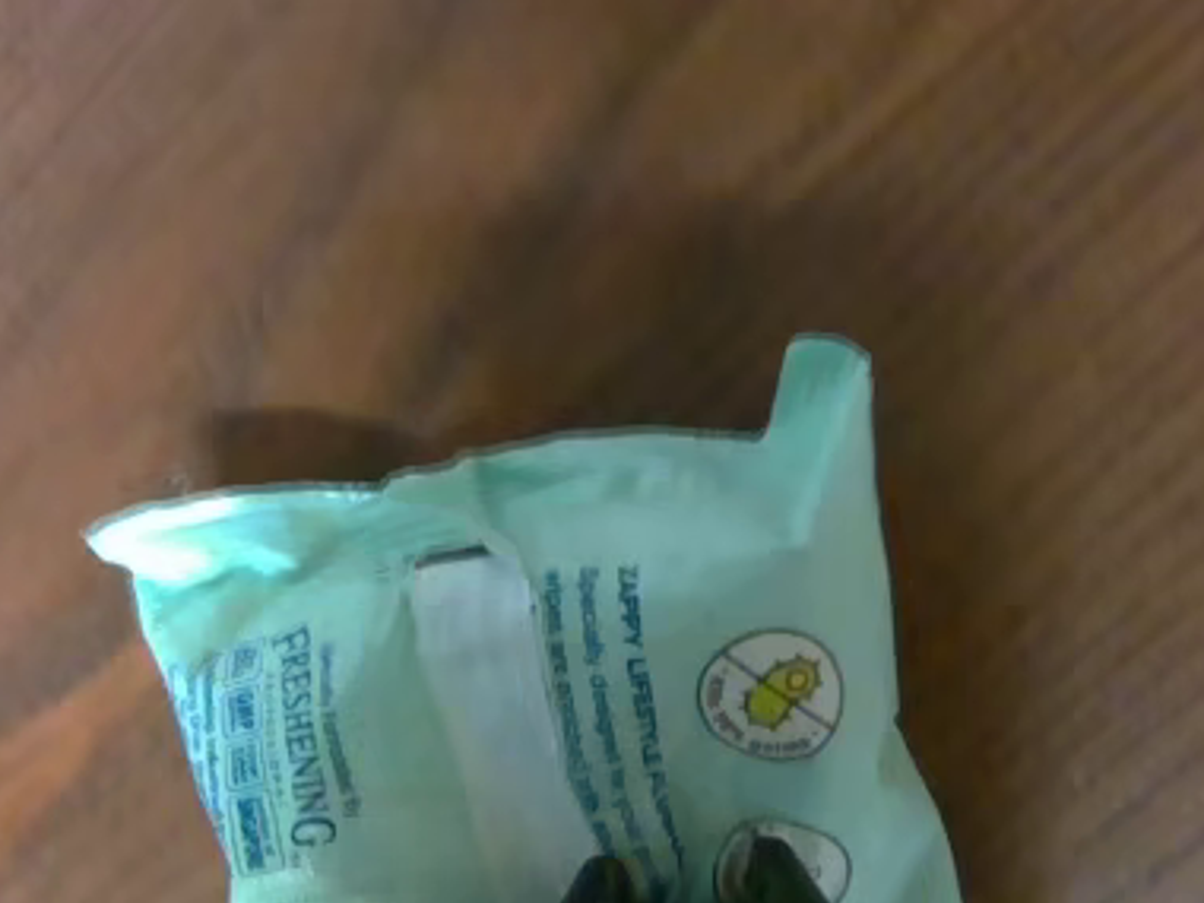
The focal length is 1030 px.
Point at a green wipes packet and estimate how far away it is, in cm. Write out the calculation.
Position in the image: (524, 657)
Opposite edges: (233, 878), (899, 737)
Span in the image = sqrt((899 - 233)^2 + (878 - 737)^2) = 681 px
Physical span ≈ 6.8 cm
Distance = focal length * physical span / span in the image = 1030 * 6.8 / 681 = 10.3 cm
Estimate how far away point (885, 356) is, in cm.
11.0
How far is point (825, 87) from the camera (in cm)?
11.1
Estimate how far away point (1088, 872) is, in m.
0.11
